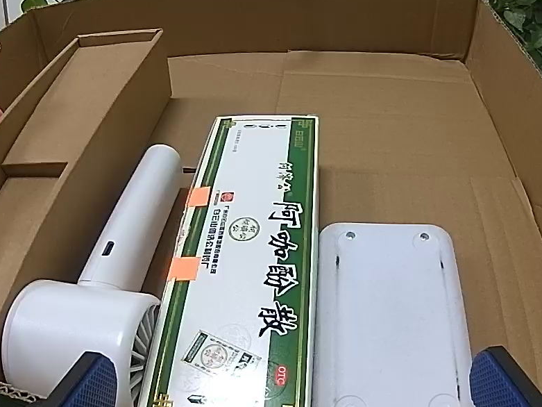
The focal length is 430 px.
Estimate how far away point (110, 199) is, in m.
0.223
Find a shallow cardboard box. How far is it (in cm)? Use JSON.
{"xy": [443, 127], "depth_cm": 30.0}
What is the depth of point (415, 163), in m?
0.273
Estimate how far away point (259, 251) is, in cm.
17.3
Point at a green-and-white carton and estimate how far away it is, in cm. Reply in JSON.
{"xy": [230, 353], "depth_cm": 14.0}
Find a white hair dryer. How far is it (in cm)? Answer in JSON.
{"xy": [57, 321], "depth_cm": 13.1}
